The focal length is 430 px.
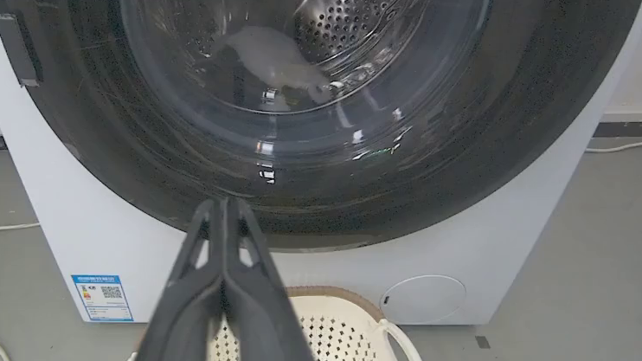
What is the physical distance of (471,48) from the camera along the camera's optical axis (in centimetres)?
38.8

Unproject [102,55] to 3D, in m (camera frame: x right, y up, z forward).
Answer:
(-0.191, 0.111, 0.345)

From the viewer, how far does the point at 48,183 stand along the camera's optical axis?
43.1 cm

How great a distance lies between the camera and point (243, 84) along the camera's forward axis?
43.6 centimetres

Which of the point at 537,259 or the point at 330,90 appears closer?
the point at 330,90

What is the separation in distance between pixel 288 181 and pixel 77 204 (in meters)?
0.25

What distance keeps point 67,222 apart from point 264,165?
0.847 ft

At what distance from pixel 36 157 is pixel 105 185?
8.8 centimetres

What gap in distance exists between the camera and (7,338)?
0.59 metres

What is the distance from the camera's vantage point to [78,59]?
1.104 ft

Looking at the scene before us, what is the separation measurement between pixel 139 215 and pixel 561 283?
2.336 ft

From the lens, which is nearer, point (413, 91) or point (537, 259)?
point (413, 91)

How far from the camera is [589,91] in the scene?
38.2 cm

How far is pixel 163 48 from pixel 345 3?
6.89 inches

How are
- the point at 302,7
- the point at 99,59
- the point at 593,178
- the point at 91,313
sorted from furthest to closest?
1. the point at 593,178
2. the point at 91,313
3. the point at 302,7
4. the point at 99,59

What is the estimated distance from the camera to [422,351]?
0.67 meters

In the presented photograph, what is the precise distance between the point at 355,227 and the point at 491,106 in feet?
0.56

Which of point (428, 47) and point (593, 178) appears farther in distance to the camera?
point (593, 178)

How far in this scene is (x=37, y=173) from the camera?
421 mm

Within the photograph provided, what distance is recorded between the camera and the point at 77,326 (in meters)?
0.62

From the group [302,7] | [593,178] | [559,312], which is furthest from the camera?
[593,178]

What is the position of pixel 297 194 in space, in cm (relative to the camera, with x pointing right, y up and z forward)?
(-2.5, -1.5, 43.4)

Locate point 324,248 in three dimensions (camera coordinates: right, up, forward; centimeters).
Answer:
(0.2, -7.6, 47.6)
